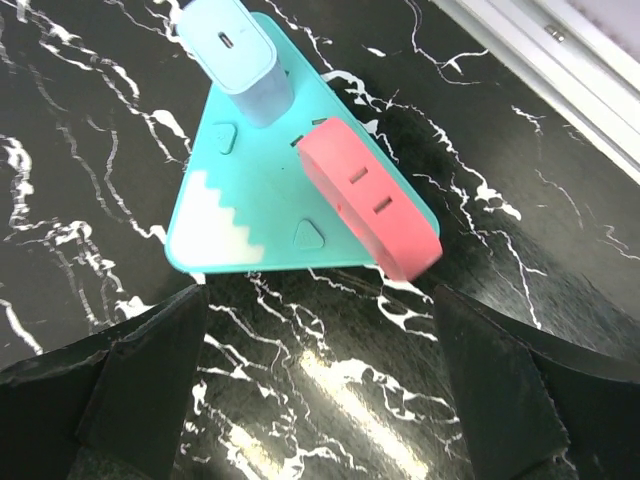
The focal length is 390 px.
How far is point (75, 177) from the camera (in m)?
0.267
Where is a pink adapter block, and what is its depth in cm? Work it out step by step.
Pixel: (347, 174)
Edge pixels: (312, 130), (424, 269)
Span in pixels = √((424 − 312)² + (269 − 130)²) = 179 px
Real span ≈ 6.2 cm
Distance = focal length × real span / span in pixels = 390 × 6.2 / 179 = 13.5 cm
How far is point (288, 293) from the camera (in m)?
0.237
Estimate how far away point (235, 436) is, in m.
0.257
